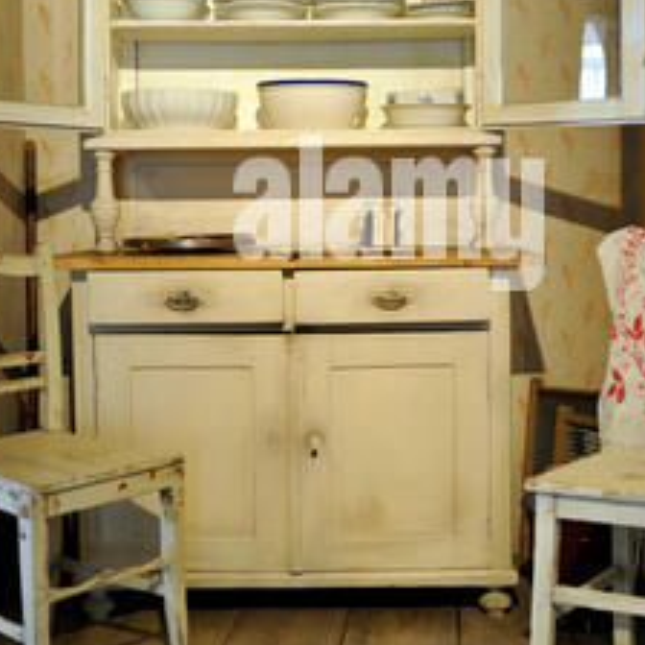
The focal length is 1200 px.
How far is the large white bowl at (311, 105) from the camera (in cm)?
309.0
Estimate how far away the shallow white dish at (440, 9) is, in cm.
312.3
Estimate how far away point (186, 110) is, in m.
3.096
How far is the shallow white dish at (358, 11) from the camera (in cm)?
311.5
